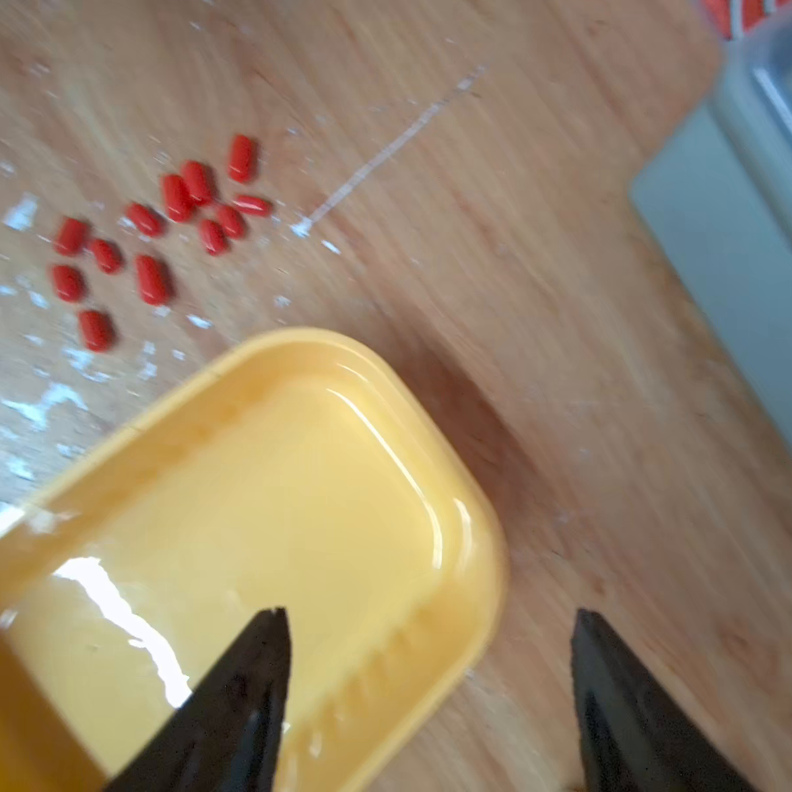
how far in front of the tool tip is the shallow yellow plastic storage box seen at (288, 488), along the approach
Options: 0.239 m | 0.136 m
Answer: 0.136 m
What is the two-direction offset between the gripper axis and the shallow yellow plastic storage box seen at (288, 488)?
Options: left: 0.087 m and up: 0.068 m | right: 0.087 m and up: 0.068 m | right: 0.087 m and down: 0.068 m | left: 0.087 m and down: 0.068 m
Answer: left: 0.087 m and down: 0.068 m
